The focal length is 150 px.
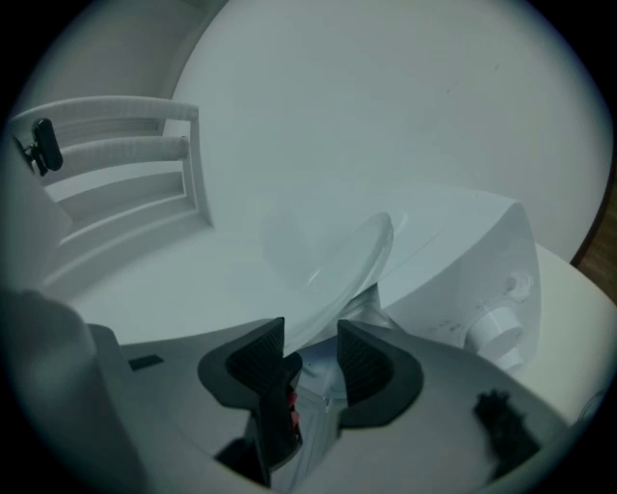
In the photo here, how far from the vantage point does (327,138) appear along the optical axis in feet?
1.10

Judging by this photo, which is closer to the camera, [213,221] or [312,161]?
[312,161]

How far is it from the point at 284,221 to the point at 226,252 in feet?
1.33

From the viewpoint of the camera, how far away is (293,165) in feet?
1.35

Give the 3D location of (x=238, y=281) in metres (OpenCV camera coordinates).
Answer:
(-0.331, 0.155, 0.630)

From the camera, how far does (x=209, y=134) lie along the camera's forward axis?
0.50 m

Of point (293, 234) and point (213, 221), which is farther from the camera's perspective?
point (213, 221)

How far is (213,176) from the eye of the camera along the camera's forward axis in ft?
1.89

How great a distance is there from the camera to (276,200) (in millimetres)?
484

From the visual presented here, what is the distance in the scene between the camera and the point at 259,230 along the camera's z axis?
22.35 inches

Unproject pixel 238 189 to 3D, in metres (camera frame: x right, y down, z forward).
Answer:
(-0.291, -0.239, 0.538)

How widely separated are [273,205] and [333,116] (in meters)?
0.34

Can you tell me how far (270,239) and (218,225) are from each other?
0.36 metres

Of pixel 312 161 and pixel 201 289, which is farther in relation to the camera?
pixel 201 289

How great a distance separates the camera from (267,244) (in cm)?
57.8

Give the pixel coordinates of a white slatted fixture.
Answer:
[124, 163]

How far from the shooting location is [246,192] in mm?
527

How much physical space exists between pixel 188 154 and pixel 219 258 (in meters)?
0.64
